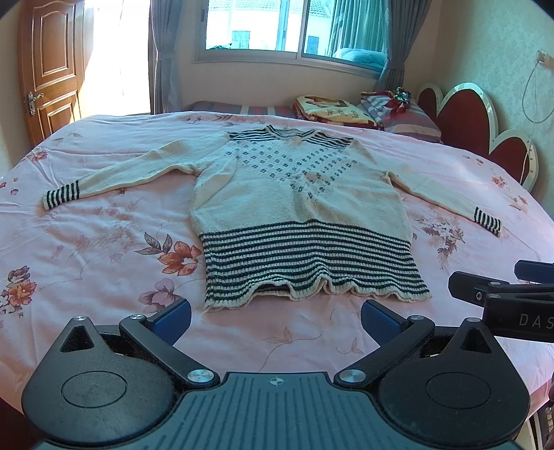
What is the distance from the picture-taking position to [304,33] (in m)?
1.638

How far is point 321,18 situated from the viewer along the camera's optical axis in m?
1.668

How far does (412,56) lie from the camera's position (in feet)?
5.350

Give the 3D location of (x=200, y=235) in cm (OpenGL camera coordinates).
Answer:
(-10.1, 0.5, -33.7)

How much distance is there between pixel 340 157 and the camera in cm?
57.6

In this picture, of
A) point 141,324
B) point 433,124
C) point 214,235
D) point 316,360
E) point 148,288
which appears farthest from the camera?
point 433,124

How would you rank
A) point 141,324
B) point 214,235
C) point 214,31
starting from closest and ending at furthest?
point 141,324, point 214,235, point 214,31

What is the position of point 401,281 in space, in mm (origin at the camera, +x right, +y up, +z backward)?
(162, -55, -307)

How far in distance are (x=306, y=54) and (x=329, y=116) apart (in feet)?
2.801

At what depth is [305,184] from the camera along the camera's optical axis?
1.451ft

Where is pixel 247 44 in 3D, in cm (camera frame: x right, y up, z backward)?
(-25.3, 169.4, -177.6)

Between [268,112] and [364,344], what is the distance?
188.5cm

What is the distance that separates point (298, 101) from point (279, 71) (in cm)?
36.1

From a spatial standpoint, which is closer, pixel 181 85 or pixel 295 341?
pixel 295 341

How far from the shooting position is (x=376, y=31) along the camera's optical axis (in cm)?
179.5

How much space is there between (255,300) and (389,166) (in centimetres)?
49.6

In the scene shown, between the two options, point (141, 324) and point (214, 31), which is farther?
point (214, 31)

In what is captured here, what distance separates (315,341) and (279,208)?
0.218 meters

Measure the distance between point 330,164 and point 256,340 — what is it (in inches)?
16.58

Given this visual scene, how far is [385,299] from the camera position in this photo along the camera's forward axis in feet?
0.945

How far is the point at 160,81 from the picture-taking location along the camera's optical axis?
5.381 feet

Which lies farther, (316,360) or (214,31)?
(214,31)

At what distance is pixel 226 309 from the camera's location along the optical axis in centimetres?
26.3
